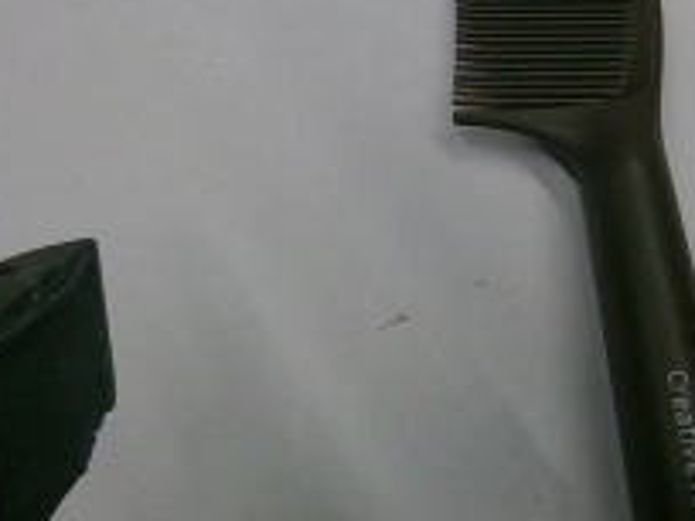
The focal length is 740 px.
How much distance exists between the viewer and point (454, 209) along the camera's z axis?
0.157 metres

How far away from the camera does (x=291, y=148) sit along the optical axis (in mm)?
164

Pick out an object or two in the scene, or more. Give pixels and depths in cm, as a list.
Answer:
- dark comb (611, 206): 14.3 cm

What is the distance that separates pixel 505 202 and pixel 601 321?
3.5cm

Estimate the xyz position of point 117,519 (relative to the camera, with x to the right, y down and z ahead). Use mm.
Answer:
(-39, 44, 132)

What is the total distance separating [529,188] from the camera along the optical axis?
0.160m

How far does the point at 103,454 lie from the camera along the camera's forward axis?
137mm

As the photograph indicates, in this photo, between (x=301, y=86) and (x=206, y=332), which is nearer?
(x=206, y=332)

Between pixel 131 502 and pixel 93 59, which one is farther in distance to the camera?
pixel 93 59

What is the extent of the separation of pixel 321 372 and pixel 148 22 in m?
0.097

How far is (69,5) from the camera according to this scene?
0.182m

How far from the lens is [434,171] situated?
161 mm

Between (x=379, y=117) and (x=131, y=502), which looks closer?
(x=131, y=502)

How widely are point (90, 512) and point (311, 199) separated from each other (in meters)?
0.072

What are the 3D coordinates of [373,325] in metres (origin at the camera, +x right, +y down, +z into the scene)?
(0.005, 0.013, 0.147)

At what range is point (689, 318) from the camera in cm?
12.7

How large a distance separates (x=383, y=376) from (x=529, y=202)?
0.050 meters

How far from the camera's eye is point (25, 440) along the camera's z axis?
7.2 centimetres
